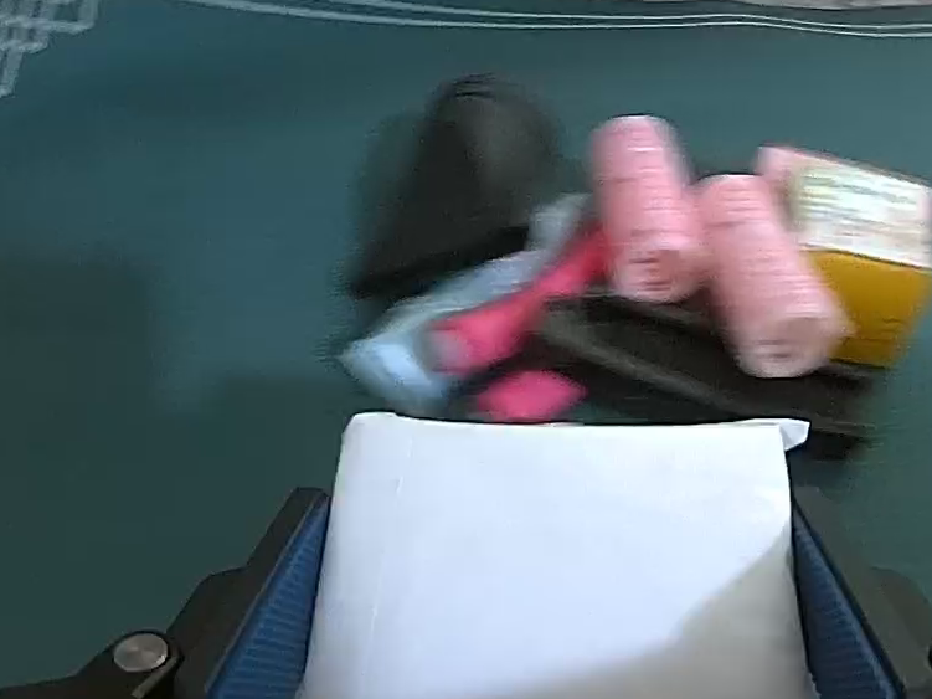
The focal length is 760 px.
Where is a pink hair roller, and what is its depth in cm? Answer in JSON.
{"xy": [781, 317], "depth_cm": 18.8}
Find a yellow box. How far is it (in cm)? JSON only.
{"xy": [864, 227], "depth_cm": 22.3}
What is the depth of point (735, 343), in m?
0.211
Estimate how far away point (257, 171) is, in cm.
29.3
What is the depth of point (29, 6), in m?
0.305
